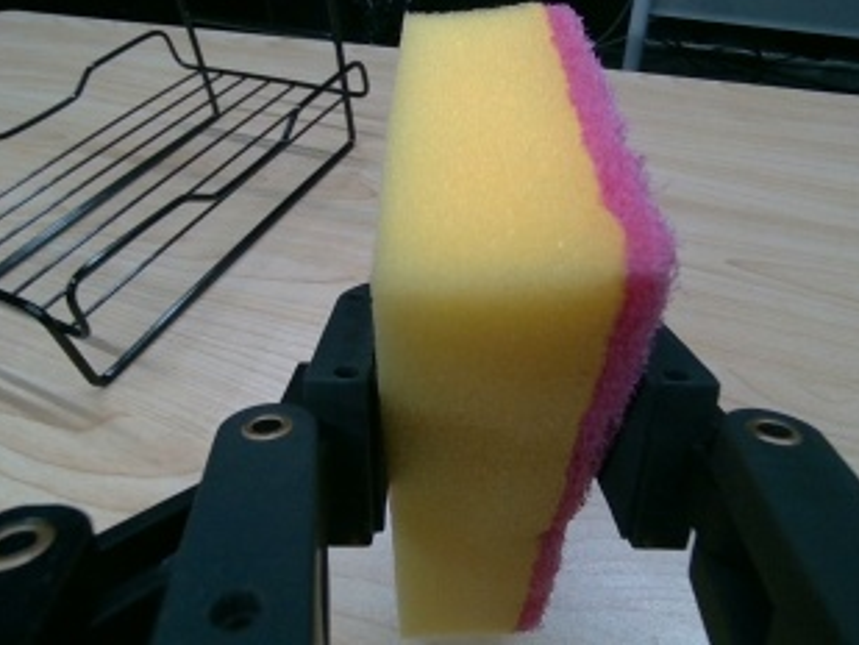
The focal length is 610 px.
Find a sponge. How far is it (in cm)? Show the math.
Position in the image: (524, 248)
Opposite edges: (376, 321), (657, 321)
Size in pixels = 657 - 376 = 281 px
Physical size ~ 2.9 cm
Distance = focal length * physical size / size in pixels = 610 * 2.9 / 281 = 6.3 cm
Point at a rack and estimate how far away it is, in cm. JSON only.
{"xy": [221, 140], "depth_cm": 37.4}
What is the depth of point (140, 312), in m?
0.270
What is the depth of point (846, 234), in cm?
27.2
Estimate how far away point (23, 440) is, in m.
0.226
